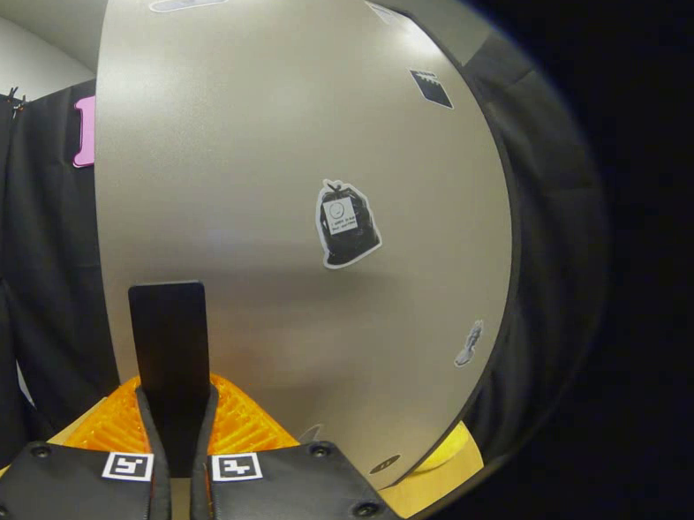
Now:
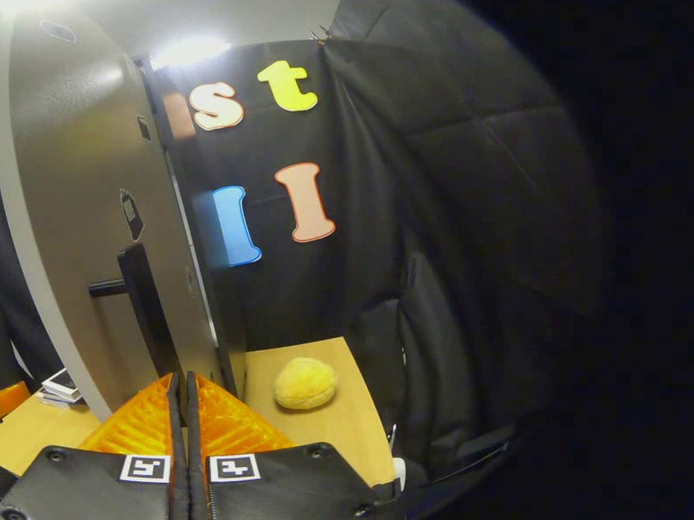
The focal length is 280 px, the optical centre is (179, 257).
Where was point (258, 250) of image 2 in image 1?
hidden
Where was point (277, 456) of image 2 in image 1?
on the gripper
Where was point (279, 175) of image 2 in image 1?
hidden
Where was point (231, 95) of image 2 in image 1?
hidden
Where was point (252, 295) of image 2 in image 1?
hidden
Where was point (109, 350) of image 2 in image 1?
moved
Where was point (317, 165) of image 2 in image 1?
hidden
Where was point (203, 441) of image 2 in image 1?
on the gripper
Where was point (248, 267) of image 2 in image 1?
hidden
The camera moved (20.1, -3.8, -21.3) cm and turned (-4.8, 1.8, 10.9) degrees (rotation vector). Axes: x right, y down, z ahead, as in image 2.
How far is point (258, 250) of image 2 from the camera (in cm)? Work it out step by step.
Match in image 1: hidden, so can't triangulate
Estimated depth ≈ 93.8 cm
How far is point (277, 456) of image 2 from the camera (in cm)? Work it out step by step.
Match in image 1: it moves with the camera, so can't triangulate
Estimated depth ≈ 5.9 cm
